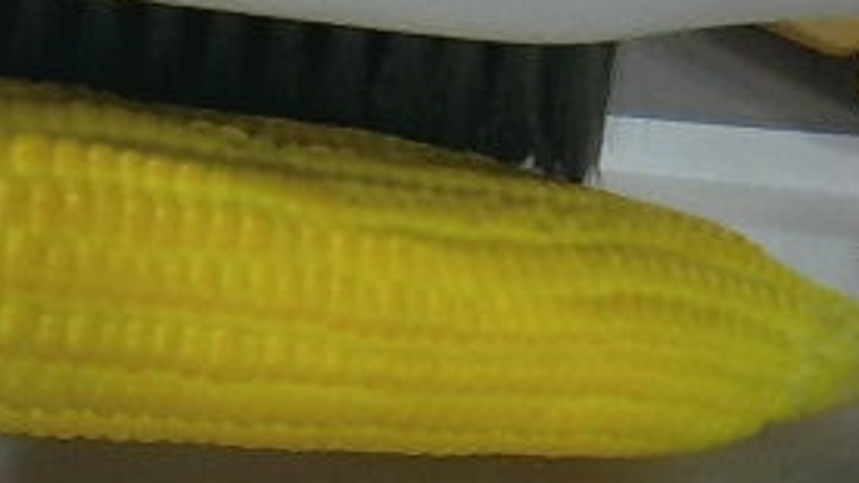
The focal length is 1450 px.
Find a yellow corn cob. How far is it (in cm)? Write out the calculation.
Pixel: (17, 257)
Edges: (214, 441), (246, 118)
Apparent span = √((246 - 214)² + (441 - 118)²) = 325 px
Real span ≈ 4.3 cm
Depth = focal length × real span / apparent span = 1450 × 4.3 / 325 = 19.2 cm
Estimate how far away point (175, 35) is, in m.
0.20
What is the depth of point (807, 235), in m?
0.28
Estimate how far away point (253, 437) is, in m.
0.20
